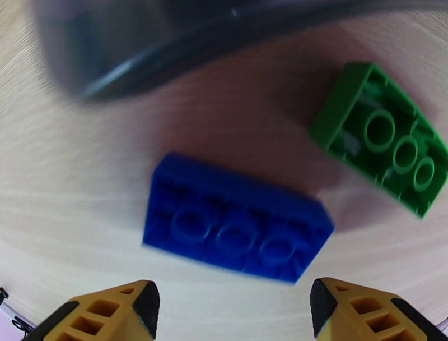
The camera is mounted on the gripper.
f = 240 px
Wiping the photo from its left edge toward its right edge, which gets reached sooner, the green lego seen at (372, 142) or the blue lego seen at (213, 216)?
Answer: The blue lego.
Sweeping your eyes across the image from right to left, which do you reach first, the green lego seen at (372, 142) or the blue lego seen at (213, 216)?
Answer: The green lego.
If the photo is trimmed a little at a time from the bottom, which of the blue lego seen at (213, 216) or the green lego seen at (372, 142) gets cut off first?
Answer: The blue lego.
